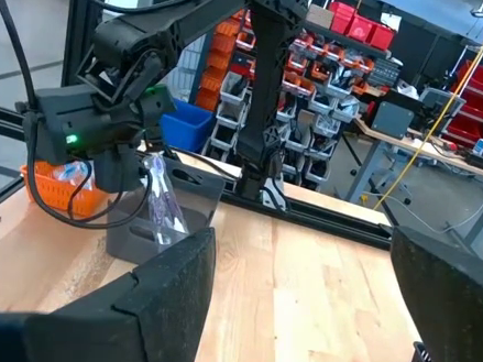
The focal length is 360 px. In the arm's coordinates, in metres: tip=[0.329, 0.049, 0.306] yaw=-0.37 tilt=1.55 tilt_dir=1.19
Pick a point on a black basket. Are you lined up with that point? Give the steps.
Black basket: at (418, 361)
Spot straight below the gripper: below the image
Offset right in the image ≈ 0.276 m
Offset up in the image ≈ 0.241 m
Image right, in the arm's axes = (cos(yaw), sin(yaw)) = (cos(-0.37), sin(-0.37)) = (0.932, -0.362)
Image up, in the arm's axes = (-sin(yaw), cos(yaw)) = (0.362, 0.932)
Move = offset right × image right + offset up × image up = 0.276 × (0.932, -0.362) + 0.241 × (0.362, 0.932) = (0.344, 0.125) m
New position = tip + move = (0.329, 0.049) + (0.344, 0.125) = (0.673, 0.174) m
Length of the move = √(0.344² + 0.125²) = 0.366 m
Lined up (within 0.02 m)? 0.366 ≥ 0.02, so no
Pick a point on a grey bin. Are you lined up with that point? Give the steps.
Grey bin: at (135, 248)
Spot straight below the gripper: below the image
Offset right in the image ≈ -0.119 m
Offset up in the image ≈ 0.321 m
Image right, in the arm's axes = (cos(yaw), sin(yaw)) = (cos(-0.37), sin(-0.37)) = (0.932, -0.362)
Image up, in the arm's axes = (-sin(yaw), cos(yaw)) = (0.362, 0.932)
Move = offset right × image right + offset up × image up = -0.119 × (0.932, -0.362) + 0.321 × (0.362, 0.932) = (0.005, 0.342) m
New position = tip + move = (0.329, 0.049) + (0.005, 0.342) = (0.334, 0.391) m
Length of the move = √(0.005² + 0.342²) = 0.342 m
Lined up (within 0.02 m)? 0.342 ≥ 0.02, so no
